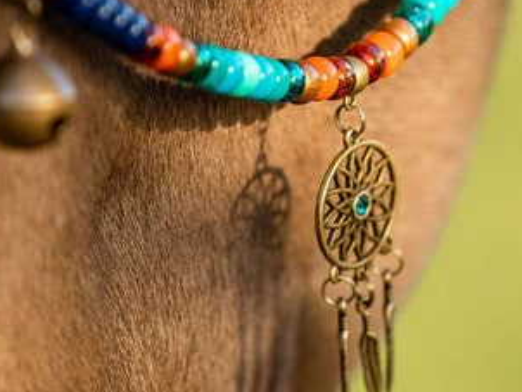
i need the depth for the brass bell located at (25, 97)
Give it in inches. about 16.1 in
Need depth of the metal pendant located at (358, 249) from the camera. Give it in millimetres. about 523 mm
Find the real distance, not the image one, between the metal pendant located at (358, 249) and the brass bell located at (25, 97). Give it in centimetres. about 13.5 cm
